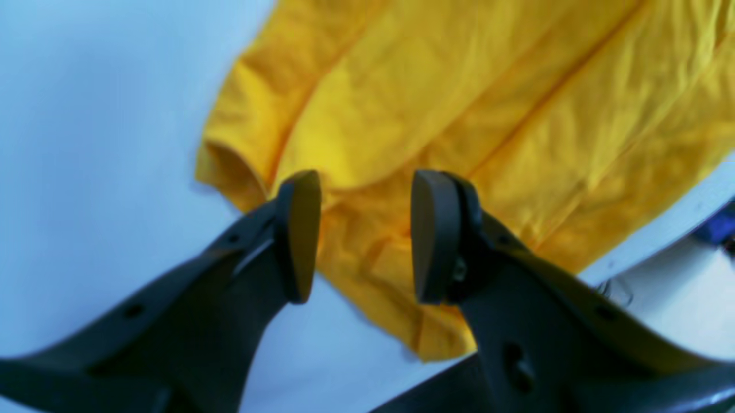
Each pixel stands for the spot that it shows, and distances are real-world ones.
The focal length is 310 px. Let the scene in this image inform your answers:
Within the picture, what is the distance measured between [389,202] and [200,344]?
0.13m

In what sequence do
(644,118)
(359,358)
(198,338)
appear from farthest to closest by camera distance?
(359,358) → (644,118) → (198,338)

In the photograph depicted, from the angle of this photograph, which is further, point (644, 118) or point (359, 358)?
point (359, 358)

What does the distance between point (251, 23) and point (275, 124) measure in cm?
4.9

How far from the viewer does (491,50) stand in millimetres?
150

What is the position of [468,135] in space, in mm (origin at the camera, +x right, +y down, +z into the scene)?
(51, -40, 167)

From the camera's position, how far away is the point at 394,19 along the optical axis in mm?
148

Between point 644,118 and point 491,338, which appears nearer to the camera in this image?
point 491,338

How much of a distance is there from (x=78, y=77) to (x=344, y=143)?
15.3cm

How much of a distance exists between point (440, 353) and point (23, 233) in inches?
12.01

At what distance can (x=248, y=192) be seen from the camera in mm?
187

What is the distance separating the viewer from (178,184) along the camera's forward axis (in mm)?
190

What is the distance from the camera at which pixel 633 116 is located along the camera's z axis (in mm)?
158

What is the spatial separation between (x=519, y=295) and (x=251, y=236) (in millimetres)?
69

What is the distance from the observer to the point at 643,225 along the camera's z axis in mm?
178

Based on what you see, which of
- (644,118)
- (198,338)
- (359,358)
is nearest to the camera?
(198,338)

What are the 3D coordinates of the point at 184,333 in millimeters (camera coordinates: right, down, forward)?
(-37, 24, 61)

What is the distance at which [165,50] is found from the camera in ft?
0.53

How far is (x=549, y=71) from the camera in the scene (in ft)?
0.50

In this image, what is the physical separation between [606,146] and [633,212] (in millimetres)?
45

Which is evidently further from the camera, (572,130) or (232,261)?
(572,130)

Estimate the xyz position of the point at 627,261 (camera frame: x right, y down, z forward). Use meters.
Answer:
(0.153, 0.031, 0.187)

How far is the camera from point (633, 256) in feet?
0.61
